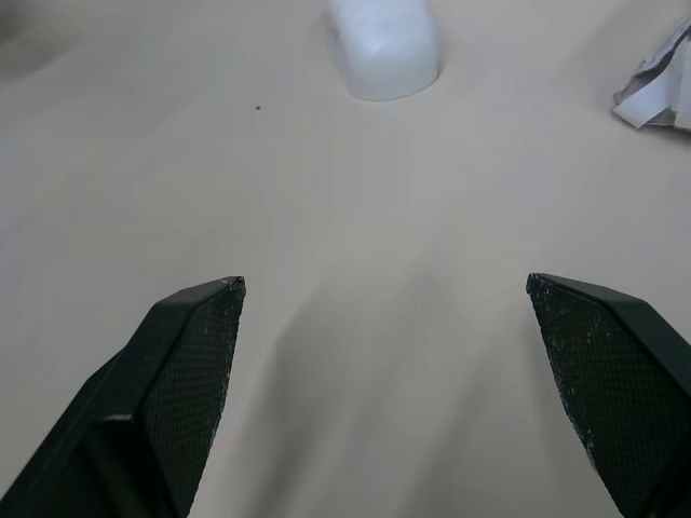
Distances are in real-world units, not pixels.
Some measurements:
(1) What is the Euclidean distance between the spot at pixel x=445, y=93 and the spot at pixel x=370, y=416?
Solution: approx. 14 cm
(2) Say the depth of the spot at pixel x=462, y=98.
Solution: approx. 19 cm
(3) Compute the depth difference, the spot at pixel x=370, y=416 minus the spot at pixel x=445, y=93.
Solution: approx. -7 cm
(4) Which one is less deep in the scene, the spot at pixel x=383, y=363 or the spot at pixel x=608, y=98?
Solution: the spot at pixel x=383, y=363
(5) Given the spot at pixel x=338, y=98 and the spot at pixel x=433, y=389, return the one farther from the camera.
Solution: the spot at pixel x=338, y=98
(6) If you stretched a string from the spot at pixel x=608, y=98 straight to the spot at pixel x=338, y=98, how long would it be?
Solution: approx. 12 cm
